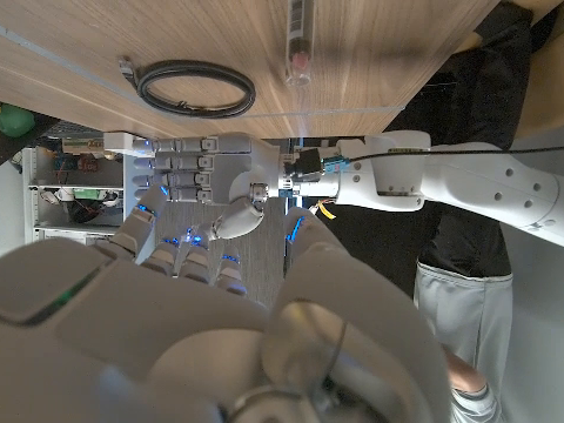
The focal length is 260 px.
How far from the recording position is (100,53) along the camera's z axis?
286mm

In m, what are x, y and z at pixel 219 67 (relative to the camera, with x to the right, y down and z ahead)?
(-0.082, -0.169, 0.327)

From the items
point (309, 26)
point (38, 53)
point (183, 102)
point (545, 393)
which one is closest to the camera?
point (309, 26)

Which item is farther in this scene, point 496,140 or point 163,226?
point 163,226

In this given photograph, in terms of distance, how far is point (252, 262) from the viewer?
158.3 centimetres

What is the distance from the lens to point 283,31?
0.880 ft

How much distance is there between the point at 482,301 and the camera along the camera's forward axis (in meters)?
0.92

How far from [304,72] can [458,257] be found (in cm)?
99.1

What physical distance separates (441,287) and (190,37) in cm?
102.8

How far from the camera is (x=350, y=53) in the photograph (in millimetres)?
315

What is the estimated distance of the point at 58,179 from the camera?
170.7 centimetres

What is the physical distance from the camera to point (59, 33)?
0.25 m

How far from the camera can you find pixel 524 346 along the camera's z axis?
4.275 ft

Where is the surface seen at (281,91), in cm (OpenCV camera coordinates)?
(-0.4, -17.5, 41.9)

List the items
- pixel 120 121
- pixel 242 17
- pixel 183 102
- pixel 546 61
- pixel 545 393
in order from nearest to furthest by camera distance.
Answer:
1. pixel 242 17
2. pixel 183 102
3. pixel 120 121
4. pixel 546 61
5. pixel 545 393

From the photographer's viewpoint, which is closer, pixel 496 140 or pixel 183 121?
pixel 183 121

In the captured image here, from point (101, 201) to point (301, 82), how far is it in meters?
1.90

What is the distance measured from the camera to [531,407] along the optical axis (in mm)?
1269

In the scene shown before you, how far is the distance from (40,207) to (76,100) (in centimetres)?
181.6

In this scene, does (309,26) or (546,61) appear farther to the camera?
(546,61)

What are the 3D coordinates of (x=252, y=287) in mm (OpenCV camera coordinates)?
(-194, 437, 1598)

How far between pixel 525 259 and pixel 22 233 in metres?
2.93

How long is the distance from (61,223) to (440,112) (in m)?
2.38
